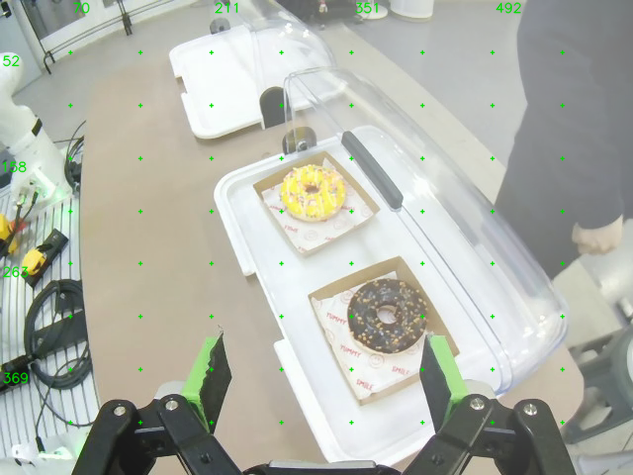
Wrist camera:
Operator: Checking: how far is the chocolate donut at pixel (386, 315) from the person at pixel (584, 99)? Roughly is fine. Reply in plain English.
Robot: Approximately 330 millimeters.
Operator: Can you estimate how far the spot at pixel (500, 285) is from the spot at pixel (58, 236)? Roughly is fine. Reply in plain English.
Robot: Somewhere around 877 millimeters.
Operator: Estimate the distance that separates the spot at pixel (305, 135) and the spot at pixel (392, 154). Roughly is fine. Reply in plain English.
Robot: About 229 millimeters, straight-line.
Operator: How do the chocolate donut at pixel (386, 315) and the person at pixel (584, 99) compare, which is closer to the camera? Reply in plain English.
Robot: That would be the person.
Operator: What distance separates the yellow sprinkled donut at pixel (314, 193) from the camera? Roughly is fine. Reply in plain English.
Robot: Roughly 502 millimeters.
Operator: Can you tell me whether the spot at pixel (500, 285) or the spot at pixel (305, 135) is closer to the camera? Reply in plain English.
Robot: The spot at pixel (500, 285) is the nearer one.
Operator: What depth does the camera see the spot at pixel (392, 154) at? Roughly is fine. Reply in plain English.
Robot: The spot at pixel (392, 154) sits about 333 millimeters away.
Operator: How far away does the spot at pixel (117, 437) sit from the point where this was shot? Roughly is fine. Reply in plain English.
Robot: Estimated at 76 millimeters.
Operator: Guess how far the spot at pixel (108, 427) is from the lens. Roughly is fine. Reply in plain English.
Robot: It's about 78 millimeters away.
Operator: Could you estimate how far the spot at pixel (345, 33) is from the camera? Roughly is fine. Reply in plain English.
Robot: I'd estimate 2608 millimeters.
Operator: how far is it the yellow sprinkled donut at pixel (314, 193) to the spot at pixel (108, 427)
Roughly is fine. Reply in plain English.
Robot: Approximately 444 millimeters.
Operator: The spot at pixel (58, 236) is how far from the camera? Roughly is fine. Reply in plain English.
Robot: Its depth is about 695 millimeters.
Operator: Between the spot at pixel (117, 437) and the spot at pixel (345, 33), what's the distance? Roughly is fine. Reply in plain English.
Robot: About 3123 millimeters, straight-line.
